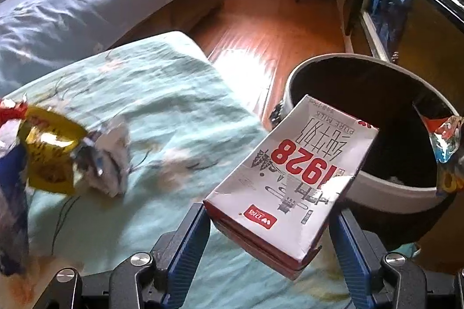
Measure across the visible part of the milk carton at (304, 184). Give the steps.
Physical size ≈ 4.6 cm
Endpoints: (254, 149), (339, 209)
Size in pixels = √((339 − 254)² + (209 − 149)²) = 104 px
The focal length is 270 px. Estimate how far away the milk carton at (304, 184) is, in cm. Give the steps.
Depth = focal length × physical size ÷ size in pixels = 270 × 4.6 ÷ 104 = 11.9 cm
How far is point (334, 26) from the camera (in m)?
1.678
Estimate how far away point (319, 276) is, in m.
0.161
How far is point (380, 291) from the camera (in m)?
0.066
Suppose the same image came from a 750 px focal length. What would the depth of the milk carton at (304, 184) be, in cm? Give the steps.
Depth = focal length × physical size ÷ size in pixels = 750 × 4.6 ÷ 104 = 33.2 cm
